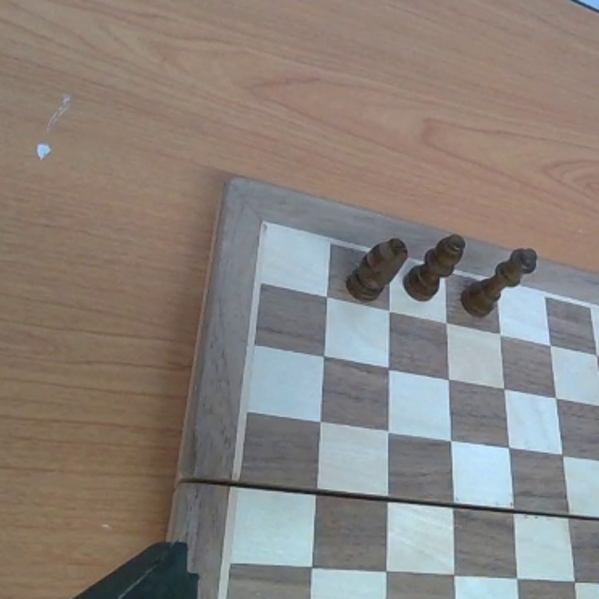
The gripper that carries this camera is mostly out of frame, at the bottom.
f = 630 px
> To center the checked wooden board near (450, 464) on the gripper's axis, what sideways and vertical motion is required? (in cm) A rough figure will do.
2 centimeters right, 9 centimeters down
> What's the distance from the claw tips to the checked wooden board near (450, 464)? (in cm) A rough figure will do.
19 centimeters
